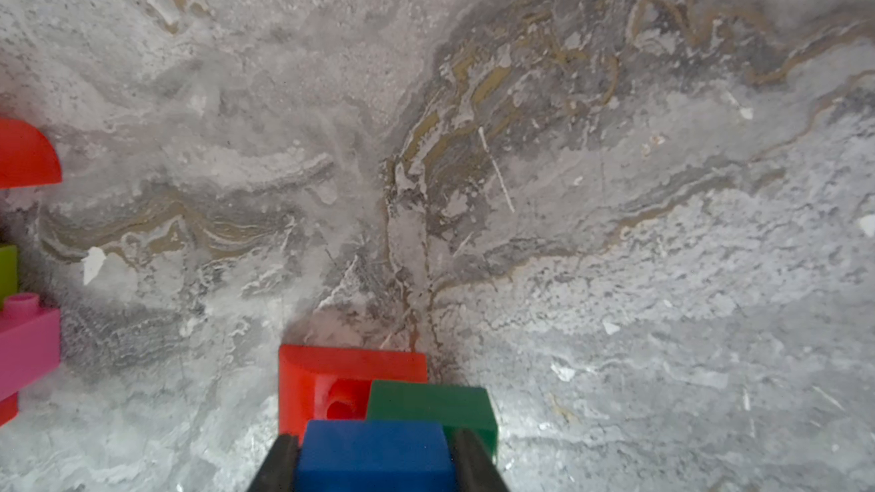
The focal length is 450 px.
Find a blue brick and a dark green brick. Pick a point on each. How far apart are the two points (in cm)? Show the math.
Blue brick: pixel (375, 485), depth ≈ 7.8 cm
Dark green brick: pixel (468, 407), depth ≈ 11.4 cm
Offset across the image ≈ 2.4 cm
Depth offset = 11.4 - 7.8 = 3.6 cm
Straight-line distance = √(offset across the image² + depth offset²) = √(2.4² + 3.6²) = 4.3 cm
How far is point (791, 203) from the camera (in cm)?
13.1
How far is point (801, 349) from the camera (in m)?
0.14
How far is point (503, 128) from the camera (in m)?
0.14
